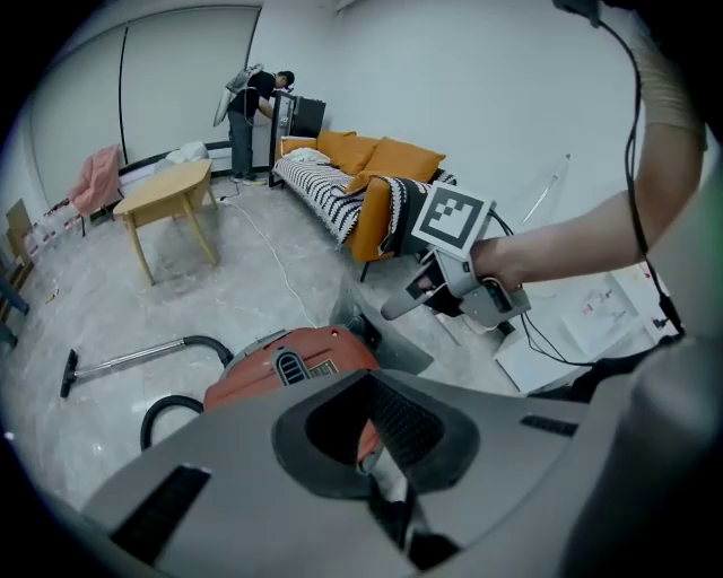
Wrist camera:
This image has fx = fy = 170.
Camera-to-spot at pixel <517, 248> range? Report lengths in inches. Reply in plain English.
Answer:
Somewhere near 5.6 in.
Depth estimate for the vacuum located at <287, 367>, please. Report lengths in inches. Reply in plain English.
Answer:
That's 7.0 in.
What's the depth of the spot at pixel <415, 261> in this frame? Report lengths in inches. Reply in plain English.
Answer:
About 51.1 in.
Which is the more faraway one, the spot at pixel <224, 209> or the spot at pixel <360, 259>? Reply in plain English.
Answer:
The spot at pixel <224, 209> is further away.
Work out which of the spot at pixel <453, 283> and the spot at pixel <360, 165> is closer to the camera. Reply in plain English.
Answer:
It's the spot at pixel <453, 283>.
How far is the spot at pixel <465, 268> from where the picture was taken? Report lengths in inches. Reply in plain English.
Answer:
About 6.1 in from the camera.
